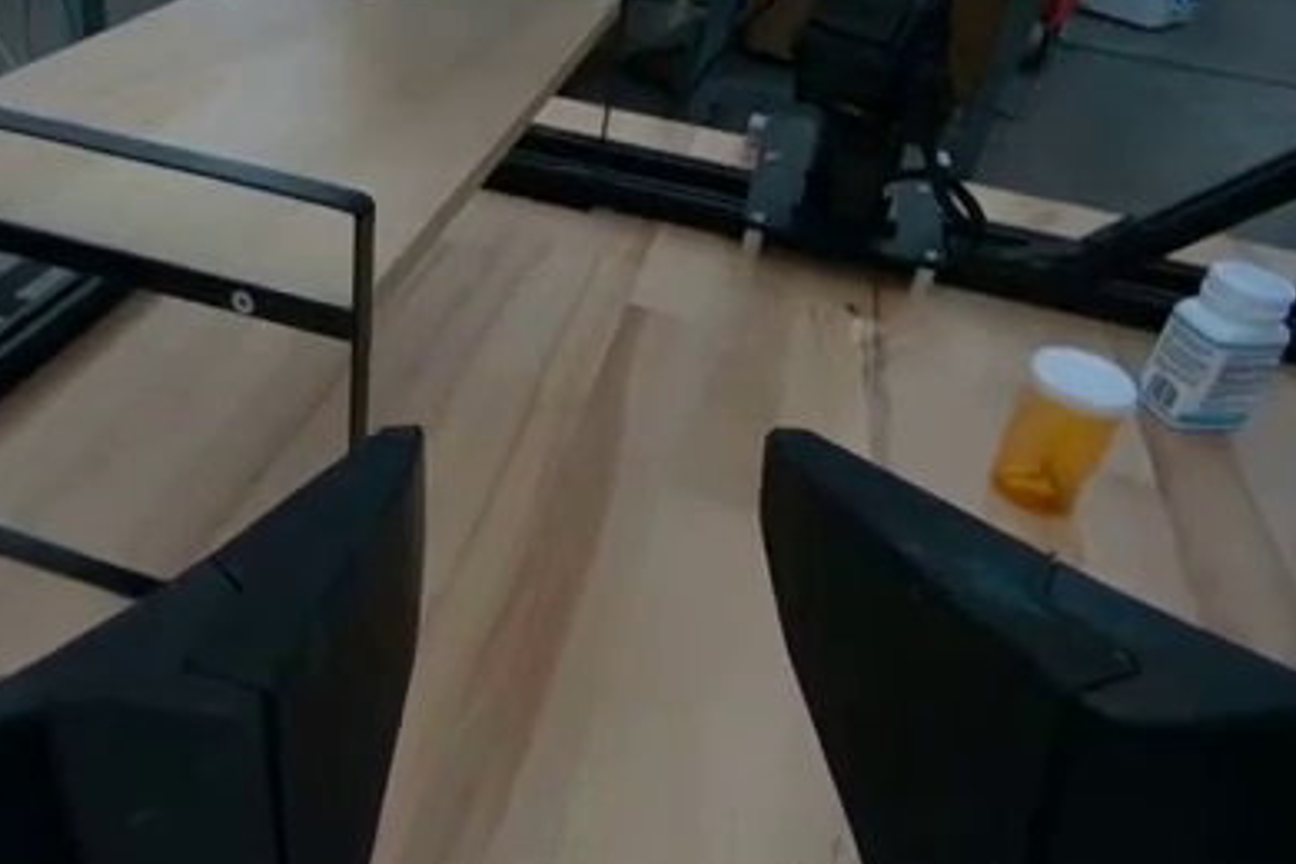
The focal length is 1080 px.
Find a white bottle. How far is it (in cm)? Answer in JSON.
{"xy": [1227, 337], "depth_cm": 53.8}
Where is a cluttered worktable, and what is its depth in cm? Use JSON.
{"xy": [599, 340], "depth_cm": 58.3}
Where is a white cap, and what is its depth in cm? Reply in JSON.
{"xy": [1081, 377], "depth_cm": 47.5}
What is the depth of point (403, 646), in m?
0.090
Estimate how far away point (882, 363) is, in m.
0.594
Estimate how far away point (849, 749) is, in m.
0.087
